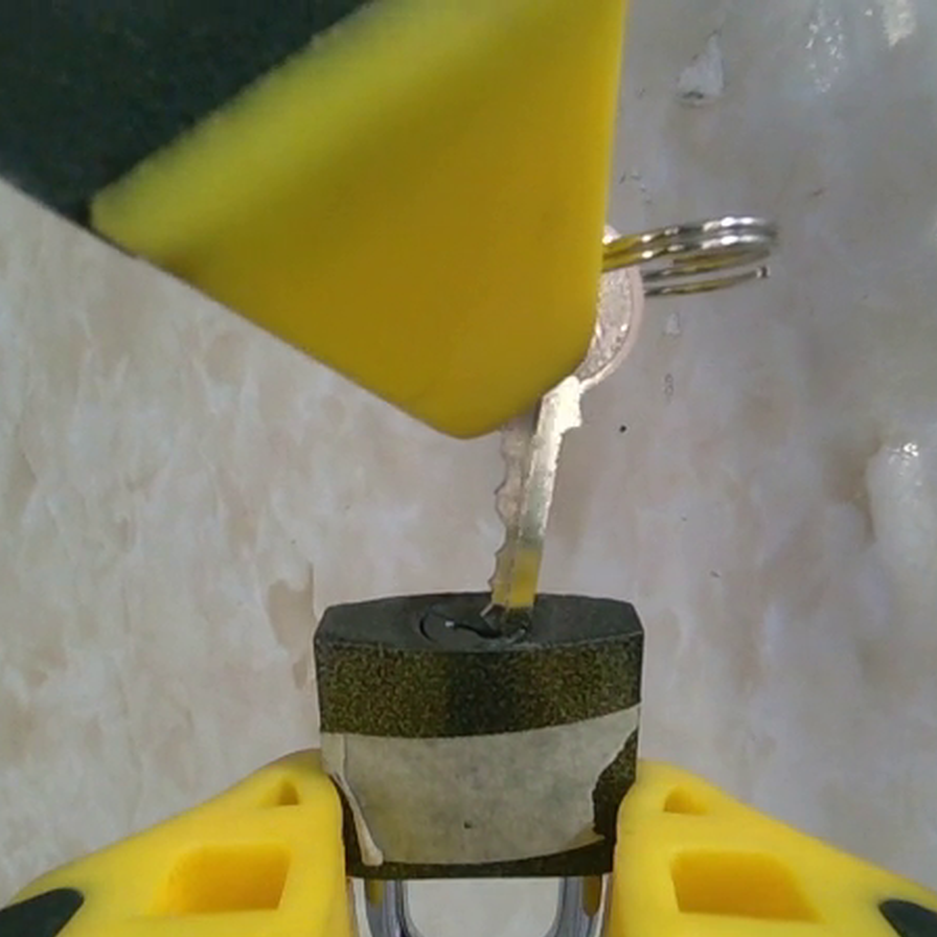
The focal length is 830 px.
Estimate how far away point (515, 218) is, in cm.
5.5
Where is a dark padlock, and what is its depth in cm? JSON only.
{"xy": [480, 751], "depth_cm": 7.8}
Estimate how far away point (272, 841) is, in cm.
7.3
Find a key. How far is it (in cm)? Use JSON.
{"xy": [532, 438], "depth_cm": 7.6}
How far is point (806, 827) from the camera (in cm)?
20.2
